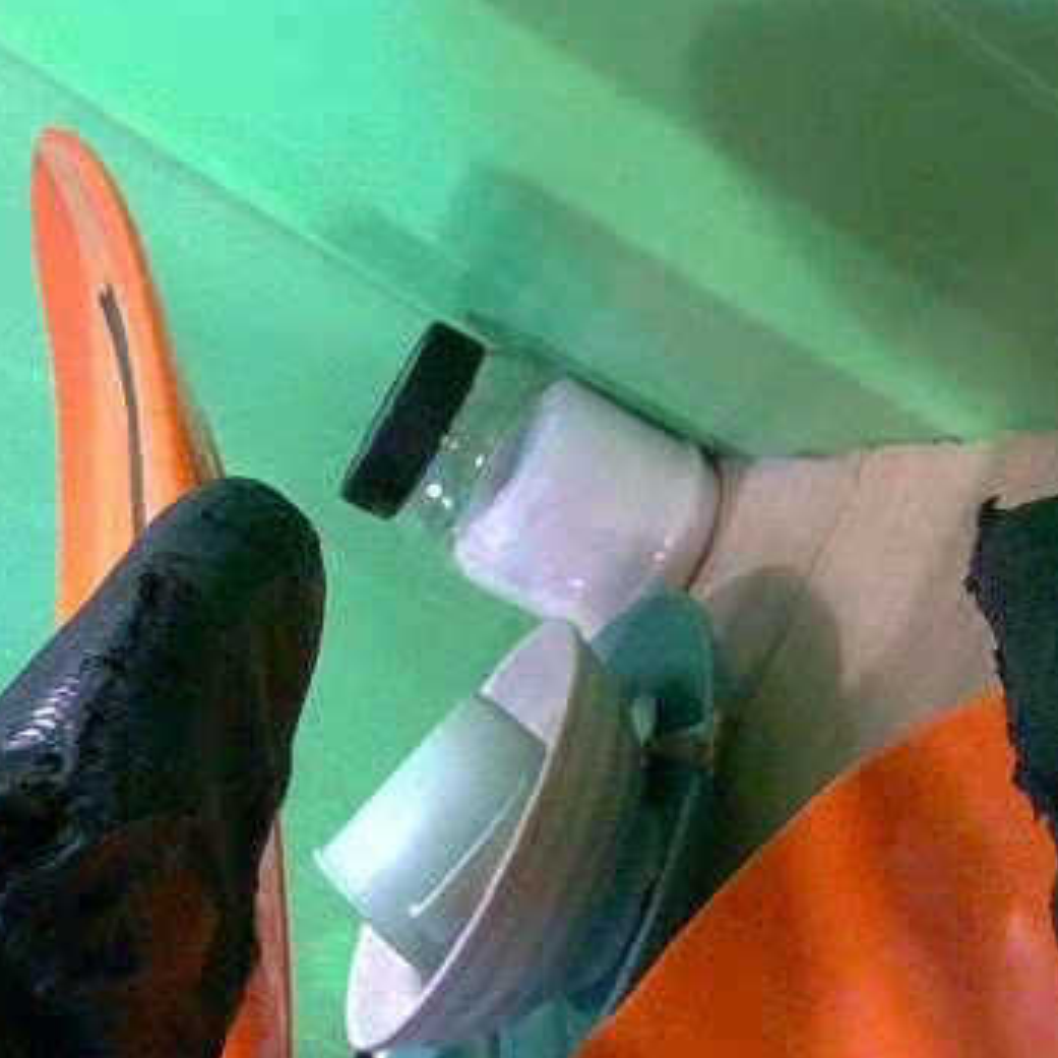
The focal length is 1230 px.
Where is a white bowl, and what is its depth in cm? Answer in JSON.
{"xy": [522, 943], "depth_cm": 37.6}
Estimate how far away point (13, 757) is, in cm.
6.6
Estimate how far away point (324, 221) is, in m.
0.583
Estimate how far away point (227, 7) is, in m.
0.371
